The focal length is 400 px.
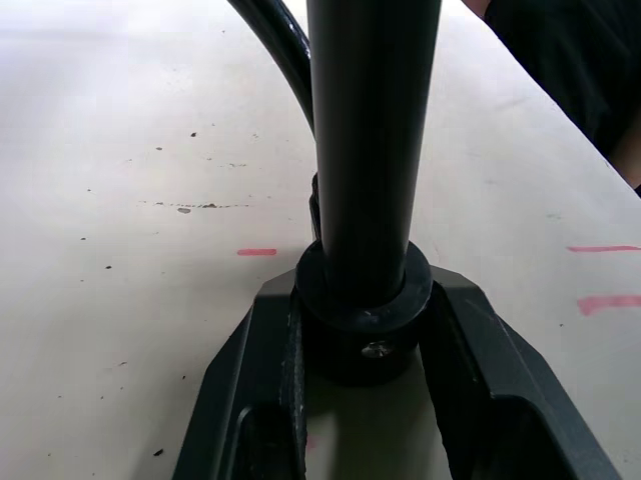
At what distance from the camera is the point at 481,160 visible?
0.509ft

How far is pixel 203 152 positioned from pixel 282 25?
0.295 ft

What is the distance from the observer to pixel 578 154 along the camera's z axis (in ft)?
0.523

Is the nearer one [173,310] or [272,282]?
[272,282]

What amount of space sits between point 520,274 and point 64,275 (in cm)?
13.3

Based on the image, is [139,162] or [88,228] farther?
[139,162]

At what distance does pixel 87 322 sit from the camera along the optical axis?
0.100 meters

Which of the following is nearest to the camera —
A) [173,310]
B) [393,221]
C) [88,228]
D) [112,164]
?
[393,221]

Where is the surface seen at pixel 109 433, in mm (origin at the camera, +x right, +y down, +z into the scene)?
(-44, 43, 82)

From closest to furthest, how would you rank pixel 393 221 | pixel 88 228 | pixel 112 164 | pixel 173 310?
pixel 393 221 < pixel 173 310 < pixel 88 228 < pixel 112 164

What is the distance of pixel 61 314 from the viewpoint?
0.335 ft

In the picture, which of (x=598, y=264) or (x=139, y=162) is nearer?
(x=598, y=264)

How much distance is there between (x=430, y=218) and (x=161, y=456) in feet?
0.330

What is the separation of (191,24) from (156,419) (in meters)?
0.245

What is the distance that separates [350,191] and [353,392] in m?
0.051

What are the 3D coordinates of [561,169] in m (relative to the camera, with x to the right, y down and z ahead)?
(0.099, -0.027, 0.153)

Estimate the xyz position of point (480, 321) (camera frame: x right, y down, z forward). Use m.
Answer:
(0.028, 0.015, 0.066)

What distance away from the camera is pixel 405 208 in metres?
0.063

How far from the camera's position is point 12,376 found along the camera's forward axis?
0.297ft

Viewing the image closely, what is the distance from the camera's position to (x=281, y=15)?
7.3cm

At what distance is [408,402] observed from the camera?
0.086m

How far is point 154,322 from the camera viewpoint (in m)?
0.100
